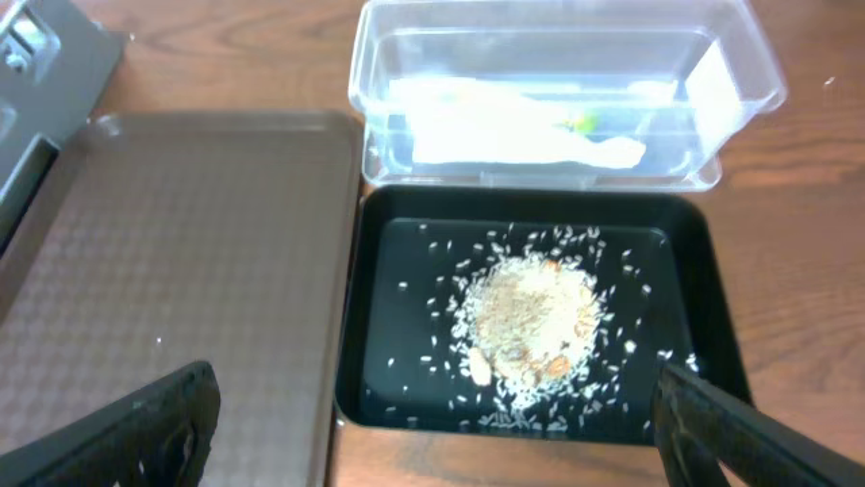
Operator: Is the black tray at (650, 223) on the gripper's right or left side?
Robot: right
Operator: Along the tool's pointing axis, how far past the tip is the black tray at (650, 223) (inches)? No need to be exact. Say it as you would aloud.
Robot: eleven inches
